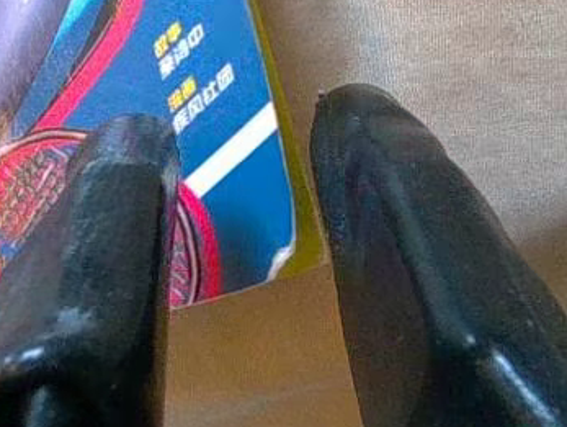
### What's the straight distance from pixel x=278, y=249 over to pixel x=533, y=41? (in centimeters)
6.1 cm

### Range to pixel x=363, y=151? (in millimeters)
89 mm

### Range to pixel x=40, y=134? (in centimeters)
12.0 cm

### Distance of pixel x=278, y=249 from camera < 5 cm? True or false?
false

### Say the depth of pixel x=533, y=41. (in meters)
0.122 m

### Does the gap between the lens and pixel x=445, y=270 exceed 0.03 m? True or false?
true

